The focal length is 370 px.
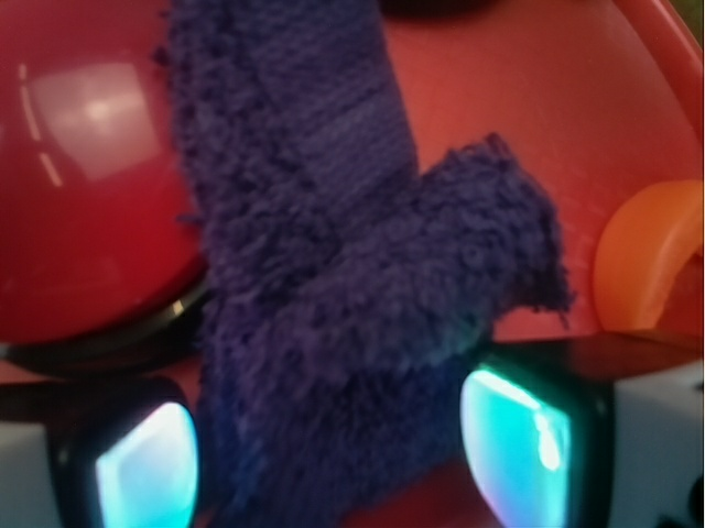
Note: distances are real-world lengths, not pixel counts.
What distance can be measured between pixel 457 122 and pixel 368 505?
3.66 inches

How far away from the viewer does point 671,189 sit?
86mm

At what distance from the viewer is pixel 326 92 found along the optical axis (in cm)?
4.5

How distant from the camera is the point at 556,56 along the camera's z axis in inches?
4.09

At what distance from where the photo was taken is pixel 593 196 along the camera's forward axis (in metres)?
0.096

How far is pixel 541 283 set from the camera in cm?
5.5

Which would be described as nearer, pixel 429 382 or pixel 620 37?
pixel 429 382

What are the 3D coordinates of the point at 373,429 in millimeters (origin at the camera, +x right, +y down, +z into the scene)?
(7, 28, 63)

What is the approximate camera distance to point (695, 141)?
10.7 cm

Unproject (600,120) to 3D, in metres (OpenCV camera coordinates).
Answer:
(0.079, -0.044, 0.102)

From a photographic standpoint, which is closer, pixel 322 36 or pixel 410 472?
pixel 322 36

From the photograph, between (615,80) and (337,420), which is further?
(615,80)

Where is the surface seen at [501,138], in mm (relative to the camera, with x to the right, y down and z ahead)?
(45, -35, 96)

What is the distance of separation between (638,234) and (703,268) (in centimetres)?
3.9

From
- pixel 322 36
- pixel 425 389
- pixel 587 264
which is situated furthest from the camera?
pixel 587 264

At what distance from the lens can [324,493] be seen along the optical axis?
0.063 m

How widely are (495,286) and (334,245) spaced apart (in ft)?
0.071

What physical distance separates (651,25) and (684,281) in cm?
9.0

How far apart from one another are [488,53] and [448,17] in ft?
0.052

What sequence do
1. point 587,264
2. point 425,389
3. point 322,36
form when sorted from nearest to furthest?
point 322,36 < point 425,389 < point 587,264

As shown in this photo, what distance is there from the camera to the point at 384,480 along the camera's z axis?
0.067 m

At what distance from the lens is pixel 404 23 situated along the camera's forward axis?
3.86 inches
